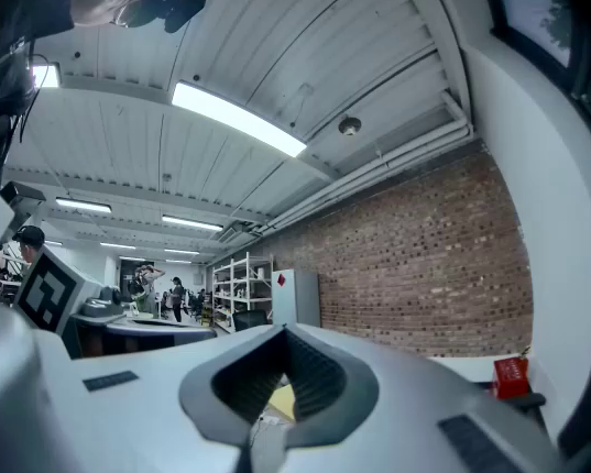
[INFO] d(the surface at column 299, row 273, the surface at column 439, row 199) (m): 1.9
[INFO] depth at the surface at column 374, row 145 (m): 1.8
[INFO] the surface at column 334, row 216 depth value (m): 2.5
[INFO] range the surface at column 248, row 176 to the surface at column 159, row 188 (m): 1.6
